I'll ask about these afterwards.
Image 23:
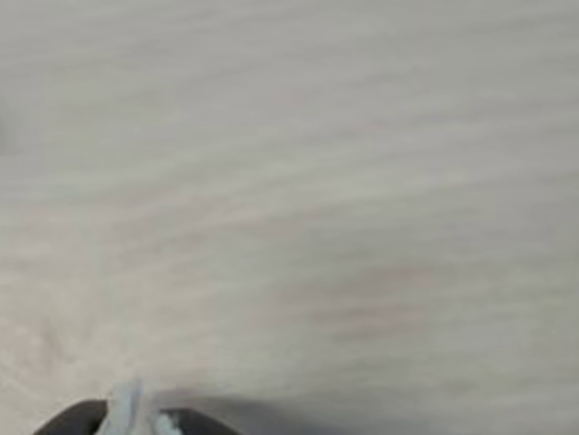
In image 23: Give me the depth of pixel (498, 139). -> 14.2 cm.
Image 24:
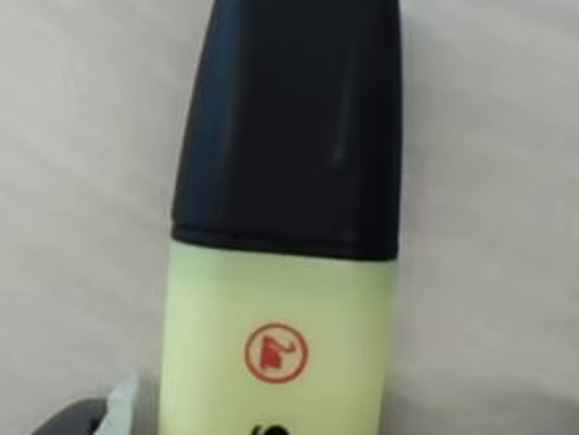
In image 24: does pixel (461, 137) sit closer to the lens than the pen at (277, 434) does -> No.
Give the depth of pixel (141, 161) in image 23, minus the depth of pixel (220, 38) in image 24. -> 2.7 cm.
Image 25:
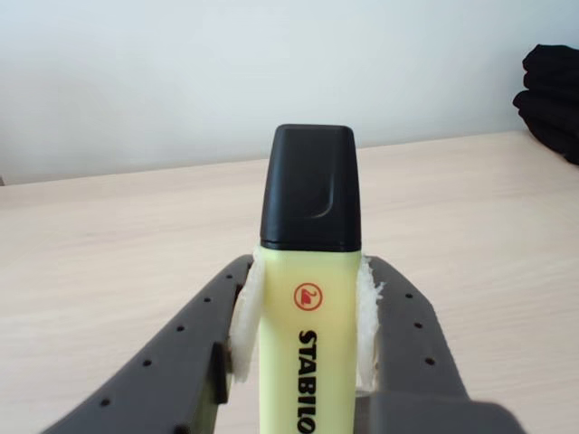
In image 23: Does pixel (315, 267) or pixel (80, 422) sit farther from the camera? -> Pixel (315, 267).
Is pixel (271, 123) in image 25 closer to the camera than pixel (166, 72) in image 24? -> No.
